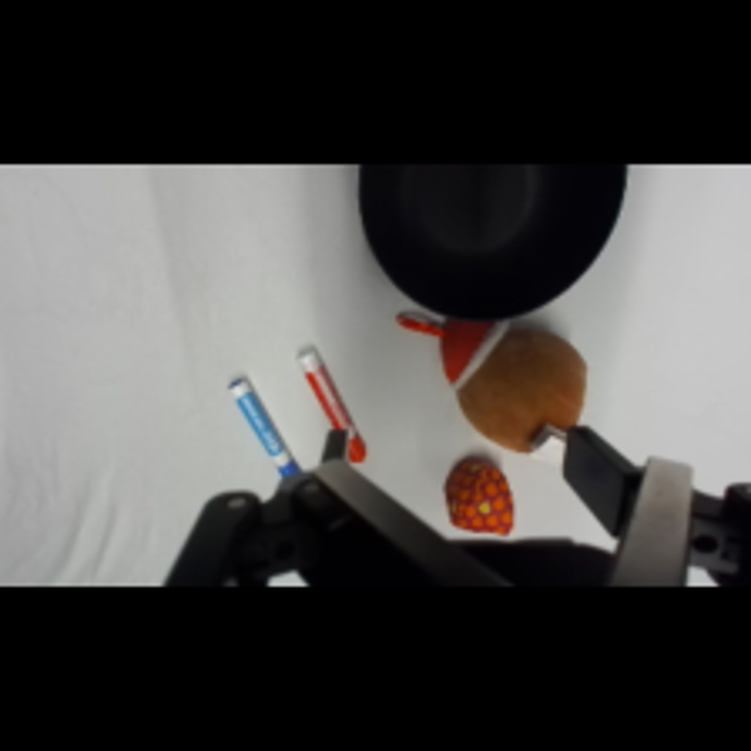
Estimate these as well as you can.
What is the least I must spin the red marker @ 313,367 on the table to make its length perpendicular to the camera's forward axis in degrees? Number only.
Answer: 67
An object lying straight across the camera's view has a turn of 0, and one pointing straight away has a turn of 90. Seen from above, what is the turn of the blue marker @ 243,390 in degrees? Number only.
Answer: 66
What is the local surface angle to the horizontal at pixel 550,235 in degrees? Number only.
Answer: 59
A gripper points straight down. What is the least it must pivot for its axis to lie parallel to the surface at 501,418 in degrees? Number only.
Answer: 52
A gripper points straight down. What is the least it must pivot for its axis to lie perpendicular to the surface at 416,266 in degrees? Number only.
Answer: 63
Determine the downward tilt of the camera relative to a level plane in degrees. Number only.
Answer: 70
